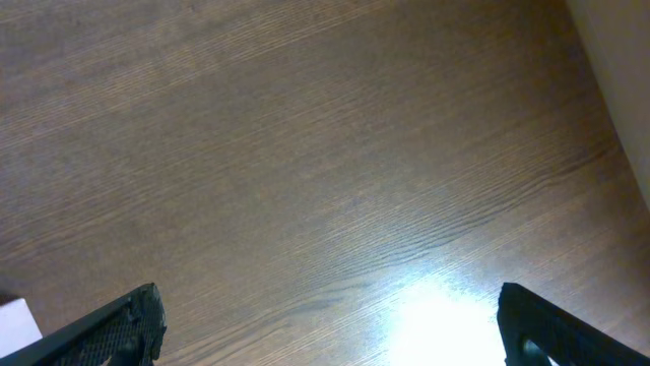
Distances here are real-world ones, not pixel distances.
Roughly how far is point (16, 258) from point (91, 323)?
338 millimetres

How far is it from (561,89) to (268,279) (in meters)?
0.42

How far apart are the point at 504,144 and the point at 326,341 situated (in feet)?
1.00

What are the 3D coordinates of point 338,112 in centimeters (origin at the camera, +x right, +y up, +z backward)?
(1.8, 7.6, -36.0)

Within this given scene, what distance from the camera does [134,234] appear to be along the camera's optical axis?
32.3 centimetres

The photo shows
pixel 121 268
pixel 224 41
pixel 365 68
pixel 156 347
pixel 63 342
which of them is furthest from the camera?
pixel 365 68

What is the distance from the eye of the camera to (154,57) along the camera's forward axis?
33.2cm

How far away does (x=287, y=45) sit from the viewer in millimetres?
354

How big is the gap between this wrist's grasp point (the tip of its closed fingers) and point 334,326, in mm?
283

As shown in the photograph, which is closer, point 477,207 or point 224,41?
point 224,41

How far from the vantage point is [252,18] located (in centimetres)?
34.9

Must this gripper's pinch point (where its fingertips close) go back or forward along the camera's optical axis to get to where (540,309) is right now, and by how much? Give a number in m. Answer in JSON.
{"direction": "back", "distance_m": 0.018}

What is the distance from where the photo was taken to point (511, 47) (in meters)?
0.40

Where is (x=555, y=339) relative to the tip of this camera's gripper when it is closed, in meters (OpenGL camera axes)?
(0.051, 0.000, 0.023)

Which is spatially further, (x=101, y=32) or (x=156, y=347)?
(x=101, y=32)

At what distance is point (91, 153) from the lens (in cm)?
31.9

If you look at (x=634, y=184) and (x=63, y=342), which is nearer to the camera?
(x=63, y=342)

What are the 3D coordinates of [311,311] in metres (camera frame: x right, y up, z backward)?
(-0.011, -0.137, -0.347)

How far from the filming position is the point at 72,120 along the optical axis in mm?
318

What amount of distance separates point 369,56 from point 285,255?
0.776ft

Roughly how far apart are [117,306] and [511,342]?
10.0cm

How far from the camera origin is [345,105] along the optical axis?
14.23 inches

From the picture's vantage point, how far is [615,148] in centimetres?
41.5

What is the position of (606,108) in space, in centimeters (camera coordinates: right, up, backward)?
(36.3, 9.4, -41.6)

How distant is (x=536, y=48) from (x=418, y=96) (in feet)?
0.56

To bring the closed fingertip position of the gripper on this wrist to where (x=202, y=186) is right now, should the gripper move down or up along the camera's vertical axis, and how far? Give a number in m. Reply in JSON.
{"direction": "up", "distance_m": 0.030}

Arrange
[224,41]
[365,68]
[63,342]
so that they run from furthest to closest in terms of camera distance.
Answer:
[365,68] → [224,41] → [63,342]
